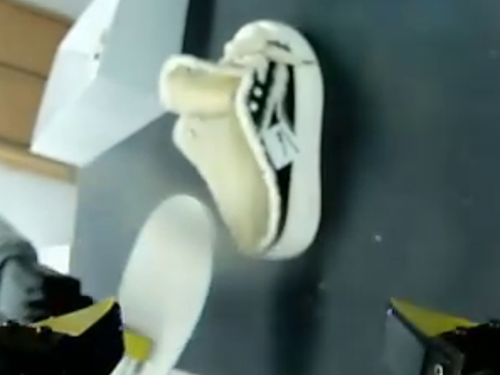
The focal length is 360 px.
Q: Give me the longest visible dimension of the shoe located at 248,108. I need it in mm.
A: About 214 mm.
